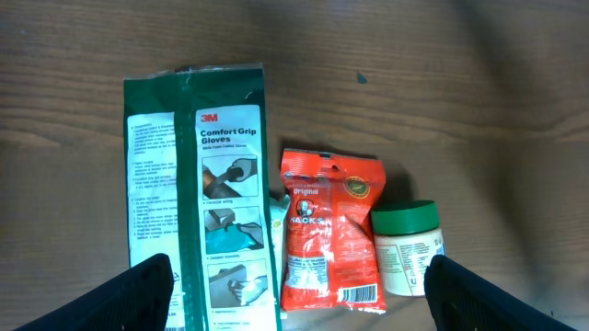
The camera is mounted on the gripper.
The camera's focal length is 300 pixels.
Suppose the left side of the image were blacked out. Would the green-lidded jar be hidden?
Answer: no
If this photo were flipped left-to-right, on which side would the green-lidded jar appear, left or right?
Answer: left
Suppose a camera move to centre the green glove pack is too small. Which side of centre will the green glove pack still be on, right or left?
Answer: left
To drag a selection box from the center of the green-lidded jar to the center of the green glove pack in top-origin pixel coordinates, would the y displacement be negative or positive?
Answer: negative
